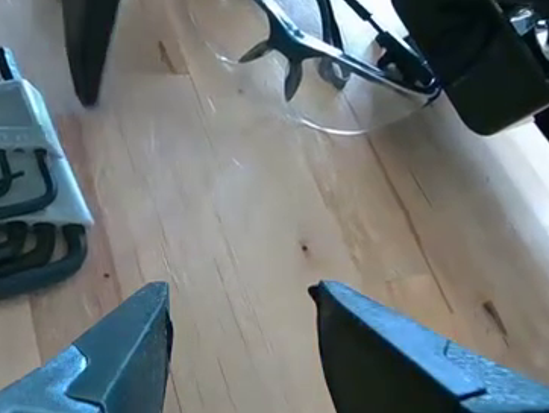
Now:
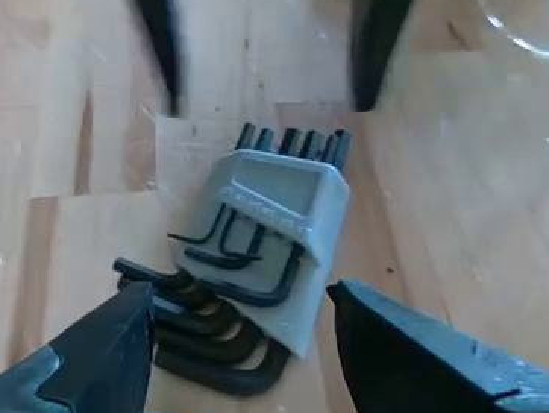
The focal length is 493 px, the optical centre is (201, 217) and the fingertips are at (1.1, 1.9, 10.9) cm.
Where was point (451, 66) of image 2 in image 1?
[161, 87]
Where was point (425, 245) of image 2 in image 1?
[137, 254]
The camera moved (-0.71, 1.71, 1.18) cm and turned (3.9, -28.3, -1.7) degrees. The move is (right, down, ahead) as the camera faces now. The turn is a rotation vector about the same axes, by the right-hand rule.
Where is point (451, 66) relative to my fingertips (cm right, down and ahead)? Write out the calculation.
In image 1: (161, 87)
Lens distortion: small
Without the rotation = (161, 87) rotated by (-3.9, 28.3, 1.7) degrees = (419, 116)
Disparity in y = 116 − 66 = 50 px
Pixels from centre = 116 − 217 = -101 px
Depth = (focal length × move down − pixels from centre × move ahead) / disparity = (493 × 1.71 − (-101) × 1.18) / 50 = (843.03 − (-119.18)) / 50 = 962.21 / 50 = 19.2 cm
Right of the camera = (x − centre x) × depth / focal length = (451 − 201) × 19.2 / 493 = 9.7 cm
Down from the camera = (y − centre y) × depth / focal length = (66 − 217) × 19.2 / 493 = -5.9 cm
Offset = (right, down, depth) − fingertips = (9.7, -5.9, 19.2) − (1.1, 1.9, 10.9) = (8.6, -7.8, 8.3) cm
Would closing now pinch that exact spot? no
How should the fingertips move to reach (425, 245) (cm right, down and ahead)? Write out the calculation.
In image 1: (137, 254)
Lens distortion: small
Without the rotation = (137, 254) rotated by (-3.9, 28.3, 1.7) degrees = (388, 294)
Disparity in y = 294 − 245 = 49 px
Pixels from centre = 294 − 217 = 77 px
Depth = (focal length × move down − pixels from centre × move ahead) / disparity = (493 × 1.71 − 77 × 1.18) / 49 = (843.03 − 90.86) / 49 = 752.17 / 49 = 15.4 cm
Right of the camera = (x − centre x) × depth / focal length = (425 − 201) × 15.4 / 493 = 7.0 cm
Down from the camera = (y − centre y) × depth / focal length = (245 − 217) × 15.4 / 493 = 0.9 cm
Offset = (right, down, depth) − fingertips = (7.0, 0.9, 15.4) − (1.1, 1.9, 10.9) = (5.9, -1.0, 4.5) cm
Would closing now pinch that exact spot? no
